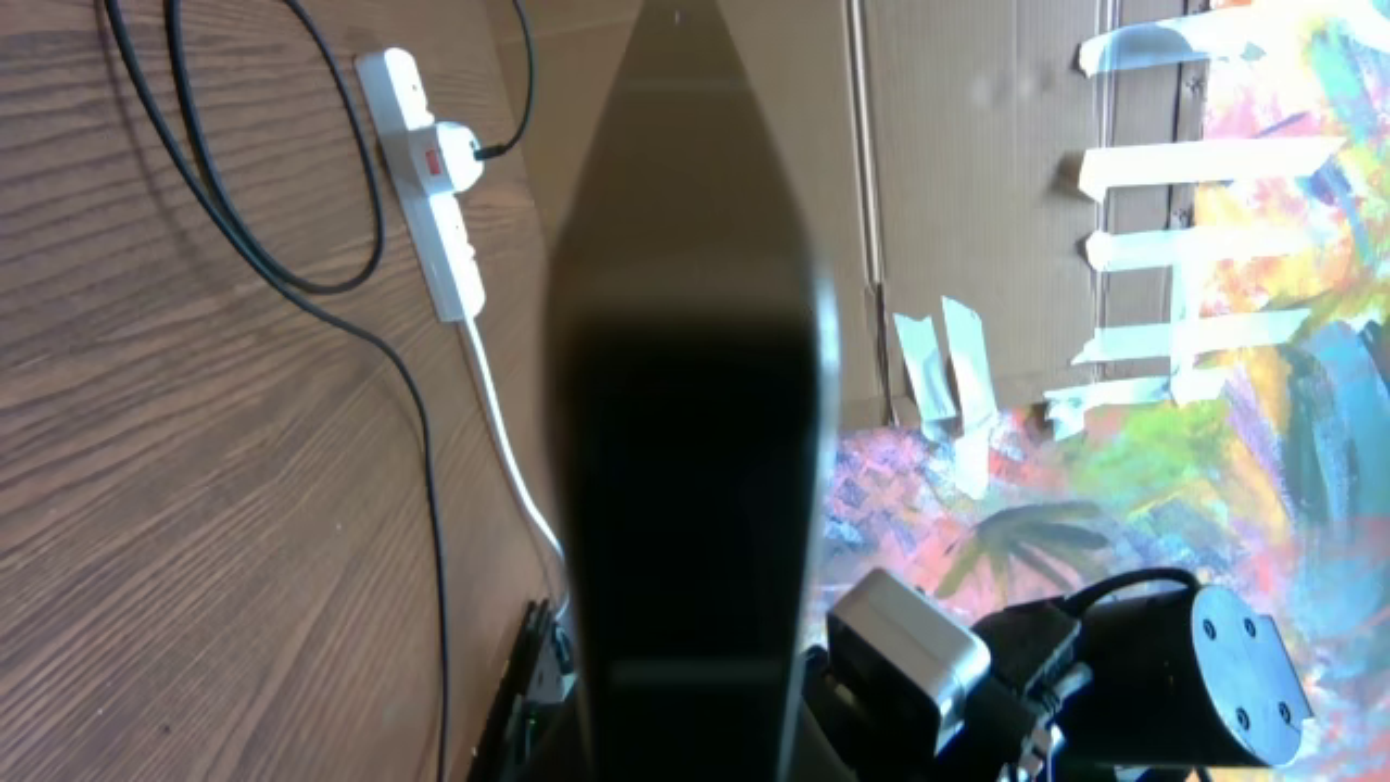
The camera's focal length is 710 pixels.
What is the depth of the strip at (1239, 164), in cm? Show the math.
Real size ≈ 33.5 cm
Endpoints: (1079, 176), (1328, 158)
Apparent size = √((1328 − 1079)² + (176 − 158)²) = 250 px
Depth = focal length × real size / apparent size = 710 × 33.5 / 250 = 95.1 cm
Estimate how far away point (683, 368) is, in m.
0.045
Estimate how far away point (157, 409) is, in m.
0.290
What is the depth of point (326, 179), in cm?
44.4
